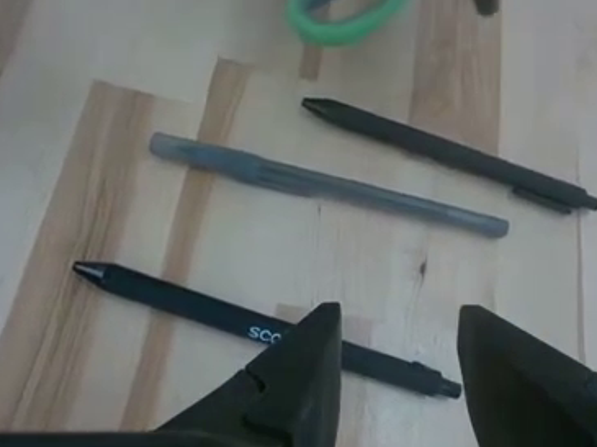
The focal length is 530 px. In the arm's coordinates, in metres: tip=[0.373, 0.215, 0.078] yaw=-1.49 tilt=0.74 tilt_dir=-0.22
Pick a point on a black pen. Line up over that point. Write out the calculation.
Black pen: at (262, 329)
Going straight down, the gripper lands at: (313, 364)
Gap right in the image ≈ -0.020 m
Gap up in the image ≈ 0.011 m
Image right, in the arm's axes = (cos(yaw), sin(yaw)) = (cos(-1.49), sin(-1.49)) = (0.081, -0.997)
Image up, in the arm's axes = (-sin(yaw), cos(yaw)) = (0.997, 0.081)
Move = gap right × image right + gap up × image up = -0.020 × (0.081, -0.997) + 0.011 × (0.997, 0.081) = (0.009, 0.021) m
Goal = tip + move = (0.373, 0.215) + (0.009, 0.021) = (0.382, 0.236) m
Length of the move = √(0.009² + 0.021²) = 0.023 m
Lined up before the move (within 0.02 m)? 0.023 ≥ 0.02, so no
